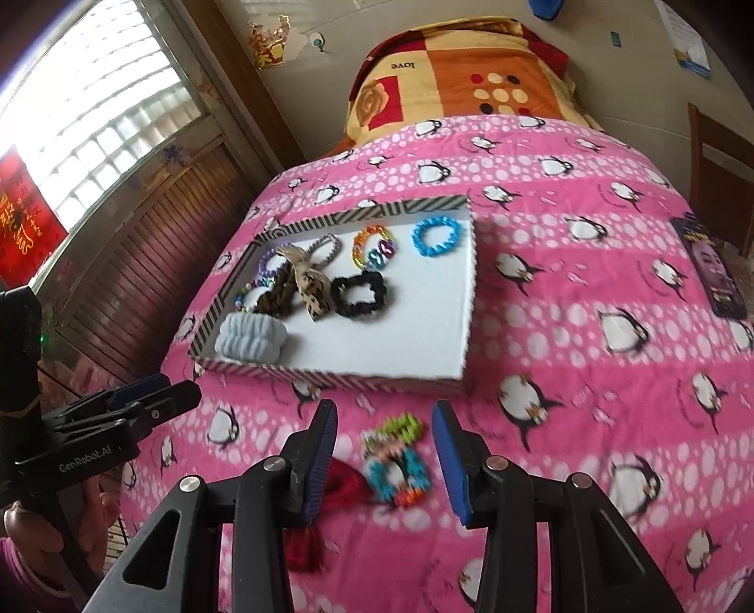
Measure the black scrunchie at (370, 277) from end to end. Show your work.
Physical size ~ 5.9 cm
Edges: (332, 300), (386, 287)
Size in pixels = sqrt((386 - 332)**2 + (300 - 287)**2) = 56 px
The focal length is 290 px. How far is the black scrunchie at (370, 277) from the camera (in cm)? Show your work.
Depth = focal length * physical size / size in pixels = 290 * 5.9 / 56 = 30.6 cm
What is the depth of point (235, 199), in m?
0.662
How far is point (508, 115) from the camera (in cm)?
37.7
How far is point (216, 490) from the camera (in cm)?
6.6
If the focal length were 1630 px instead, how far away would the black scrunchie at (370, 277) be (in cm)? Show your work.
Depth = focal length * physical size / size in pixels = 1630 * 5.9 / 56 = 171.7 cm
